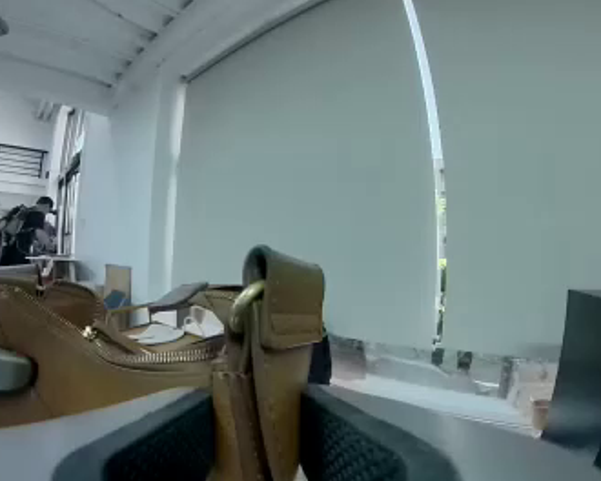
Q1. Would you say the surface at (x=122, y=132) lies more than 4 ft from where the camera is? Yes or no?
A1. yes

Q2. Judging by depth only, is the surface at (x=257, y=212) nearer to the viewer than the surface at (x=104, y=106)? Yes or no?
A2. yes

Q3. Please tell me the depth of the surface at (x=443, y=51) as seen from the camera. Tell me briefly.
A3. Roughly 3.4 ft.

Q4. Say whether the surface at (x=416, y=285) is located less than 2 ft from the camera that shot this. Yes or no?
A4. no

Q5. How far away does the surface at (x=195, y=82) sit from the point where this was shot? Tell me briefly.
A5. It's roughly 6.4 ft from the lens.

